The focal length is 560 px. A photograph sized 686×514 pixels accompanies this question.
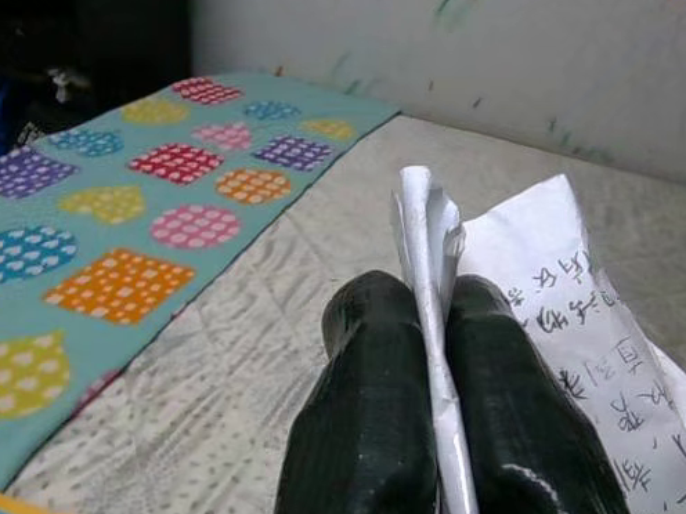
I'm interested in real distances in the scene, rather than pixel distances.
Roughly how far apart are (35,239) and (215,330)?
0.314 metres

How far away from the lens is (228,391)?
58.3cm

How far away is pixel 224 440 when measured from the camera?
0.532 metres

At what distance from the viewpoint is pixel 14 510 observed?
1.489 ft

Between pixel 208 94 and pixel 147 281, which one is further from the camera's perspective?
pixel 208 94

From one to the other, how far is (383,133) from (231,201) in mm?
470

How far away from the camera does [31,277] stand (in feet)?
2.354

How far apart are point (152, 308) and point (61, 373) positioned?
0.422ft

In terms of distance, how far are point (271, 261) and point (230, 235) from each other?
0.090 m

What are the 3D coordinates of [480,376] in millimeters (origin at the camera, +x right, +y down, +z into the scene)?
(17, 15, 67)

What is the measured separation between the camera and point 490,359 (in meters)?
0.069

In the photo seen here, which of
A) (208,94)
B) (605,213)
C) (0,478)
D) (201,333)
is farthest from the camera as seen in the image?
(208,94)

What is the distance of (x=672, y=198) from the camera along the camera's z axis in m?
1.149

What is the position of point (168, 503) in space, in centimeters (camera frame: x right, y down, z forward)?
(-14.6, 20.7, 47.3)

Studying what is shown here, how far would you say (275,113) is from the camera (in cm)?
126.3

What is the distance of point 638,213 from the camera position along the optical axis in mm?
1066

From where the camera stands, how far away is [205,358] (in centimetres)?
62.2

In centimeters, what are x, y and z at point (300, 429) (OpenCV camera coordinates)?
(-0.5, 2.0, 6.4)

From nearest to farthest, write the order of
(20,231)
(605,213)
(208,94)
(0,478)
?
(0,478), (20,231), (605,213), (208,94)

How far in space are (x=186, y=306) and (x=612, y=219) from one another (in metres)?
0.779

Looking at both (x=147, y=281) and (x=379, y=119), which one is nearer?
(x=147, y=281)

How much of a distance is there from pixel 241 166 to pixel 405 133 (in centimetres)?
42.6

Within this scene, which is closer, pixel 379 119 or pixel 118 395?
pixel 118 395
